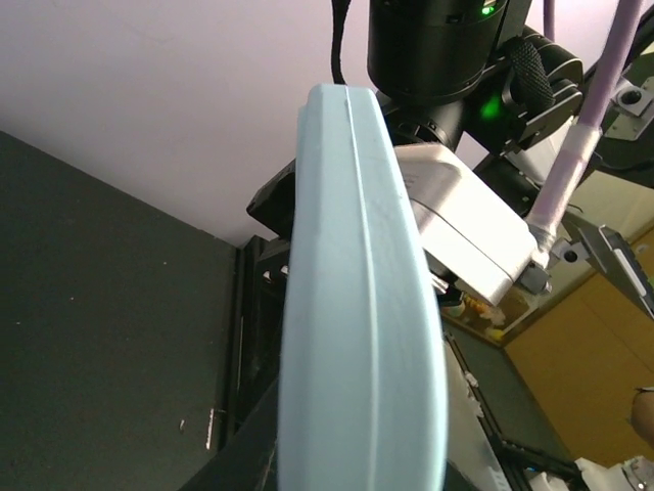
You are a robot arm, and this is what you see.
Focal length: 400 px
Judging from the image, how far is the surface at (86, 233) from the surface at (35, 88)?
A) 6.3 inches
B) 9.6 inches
B
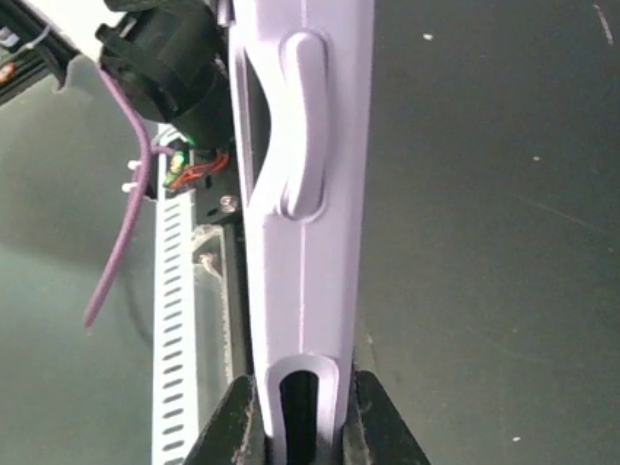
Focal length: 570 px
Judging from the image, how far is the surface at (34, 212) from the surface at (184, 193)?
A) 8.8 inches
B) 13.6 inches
A
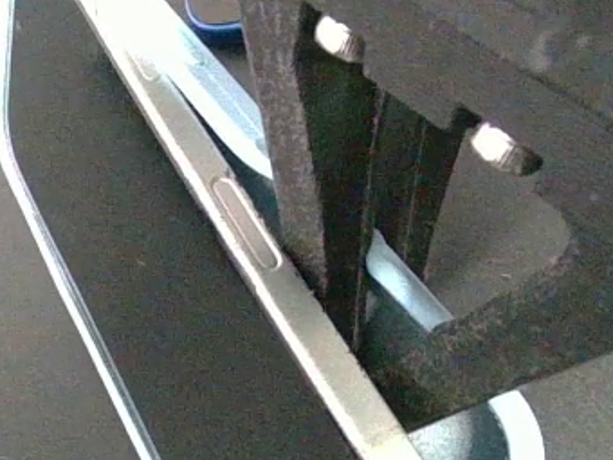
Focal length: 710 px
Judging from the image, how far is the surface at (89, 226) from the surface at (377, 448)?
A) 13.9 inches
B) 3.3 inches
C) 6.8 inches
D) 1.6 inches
B
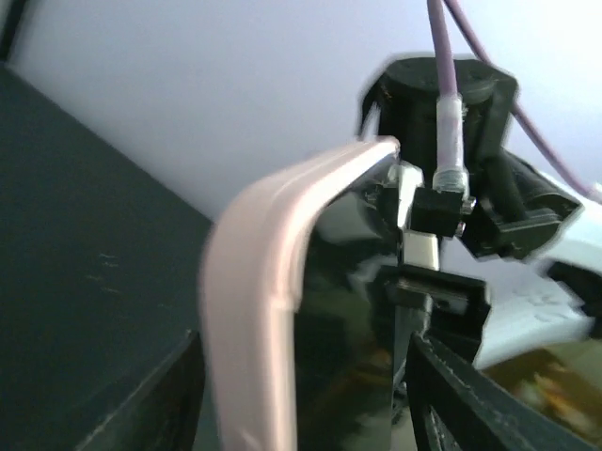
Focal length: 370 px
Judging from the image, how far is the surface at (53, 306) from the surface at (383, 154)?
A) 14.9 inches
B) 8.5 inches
A
